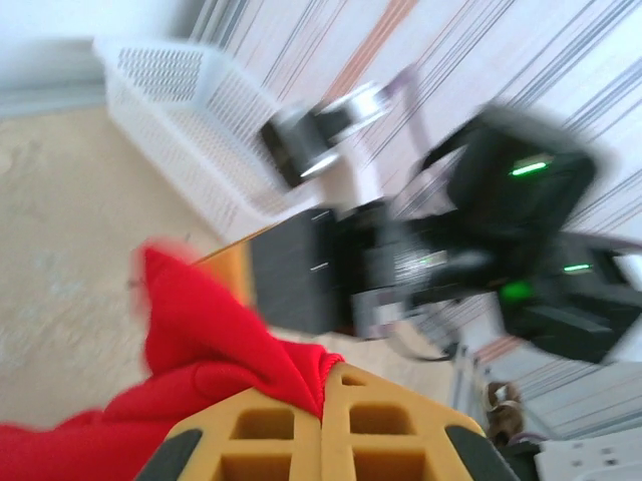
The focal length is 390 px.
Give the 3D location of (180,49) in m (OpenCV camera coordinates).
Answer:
(-0.220, -0.303, 0.623)

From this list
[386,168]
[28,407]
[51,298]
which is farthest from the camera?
[386,168]

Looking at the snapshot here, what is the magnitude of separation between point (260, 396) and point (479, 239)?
18.1 cm

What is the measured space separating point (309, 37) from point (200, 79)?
8.25 inches

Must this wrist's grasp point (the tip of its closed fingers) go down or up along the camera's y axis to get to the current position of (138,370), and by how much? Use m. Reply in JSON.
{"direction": "down", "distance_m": 0.096}

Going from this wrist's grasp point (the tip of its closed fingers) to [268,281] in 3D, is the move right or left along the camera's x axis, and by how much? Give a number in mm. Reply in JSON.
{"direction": "left", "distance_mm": 22}

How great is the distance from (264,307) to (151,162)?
1.547ft

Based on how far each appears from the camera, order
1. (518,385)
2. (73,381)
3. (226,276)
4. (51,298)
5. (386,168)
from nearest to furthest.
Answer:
1. (226,276)
2. (73,381)
3. (51,298)
4. (386,168)
5. (518,385)

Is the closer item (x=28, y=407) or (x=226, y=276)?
(x=226, y=276)

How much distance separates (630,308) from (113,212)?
505 mm

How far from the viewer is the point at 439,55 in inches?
22.66

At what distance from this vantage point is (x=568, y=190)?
189 mm

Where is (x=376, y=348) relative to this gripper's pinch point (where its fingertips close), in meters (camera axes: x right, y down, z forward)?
(0.091, 0.135, 0.506)

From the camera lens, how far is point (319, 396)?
73 millimetres

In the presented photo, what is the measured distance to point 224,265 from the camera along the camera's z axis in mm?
169

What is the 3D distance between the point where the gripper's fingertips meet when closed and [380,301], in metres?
0.091

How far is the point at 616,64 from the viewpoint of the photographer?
1.633 feet

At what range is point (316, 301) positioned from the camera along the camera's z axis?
0.591 ft

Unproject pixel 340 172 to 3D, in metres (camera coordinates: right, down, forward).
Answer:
(0.013, -0.036, 0.218)

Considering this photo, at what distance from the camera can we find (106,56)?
49.7 cm

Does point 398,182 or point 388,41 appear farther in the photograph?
point 398,182

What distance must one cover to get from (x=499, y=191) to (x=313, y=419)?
0.166 meters

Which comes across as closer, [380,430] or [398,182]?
[380,430]

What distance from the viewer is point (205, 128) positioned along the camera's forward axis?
0.694 m

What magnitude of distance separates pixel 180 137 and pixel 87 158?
5.41 inches

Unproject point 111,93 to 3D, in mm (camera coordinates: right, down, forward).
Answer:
(-283, -199, 535)

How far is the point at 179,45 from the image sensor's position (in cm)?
61.8
